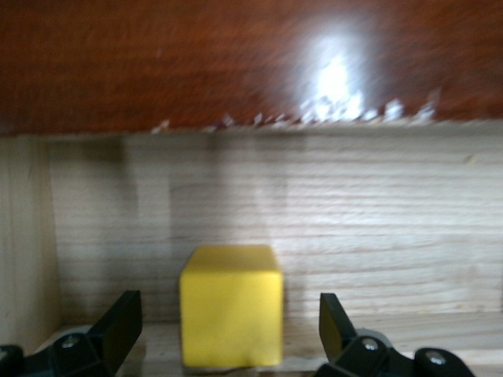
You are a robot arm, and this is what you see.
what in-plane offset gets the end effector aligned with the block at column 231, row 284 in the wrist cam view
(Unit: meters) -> Left: 0.000 metres, up: 0.013 metres
